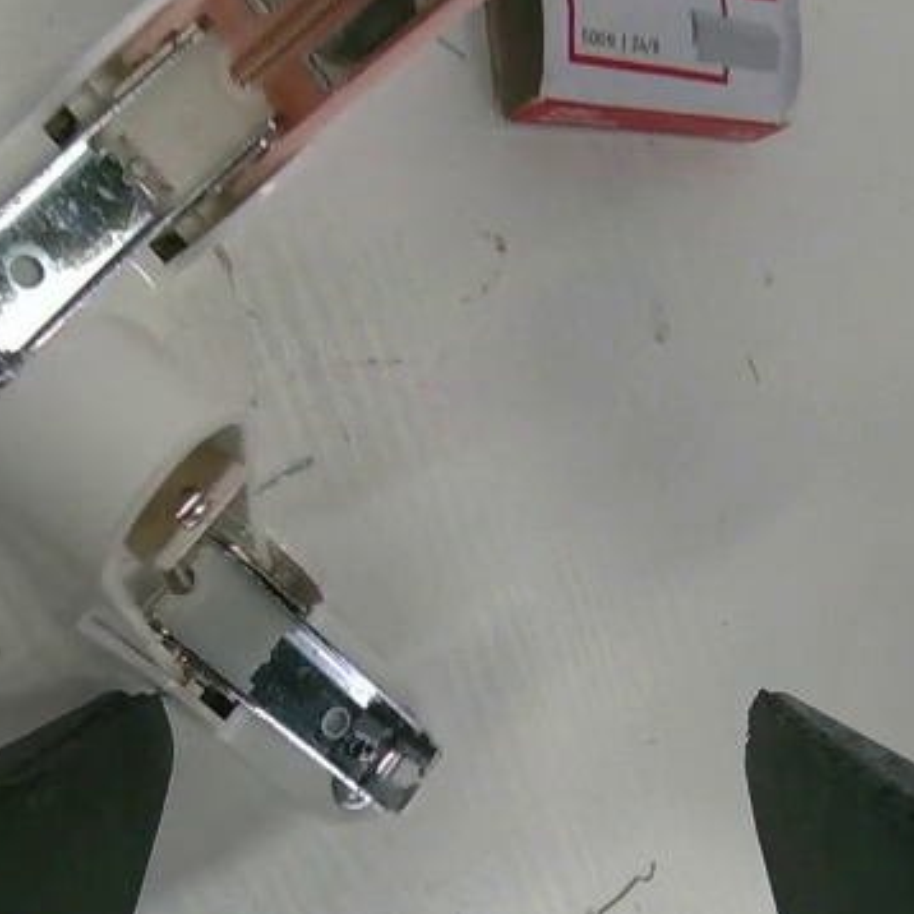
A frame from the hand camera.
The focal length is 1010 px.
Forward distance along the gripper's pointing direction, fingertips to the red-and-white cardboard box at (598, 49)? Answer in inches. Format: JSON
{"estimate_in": 4.1}
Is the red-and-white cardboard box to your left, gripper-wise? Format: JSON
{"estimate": false}
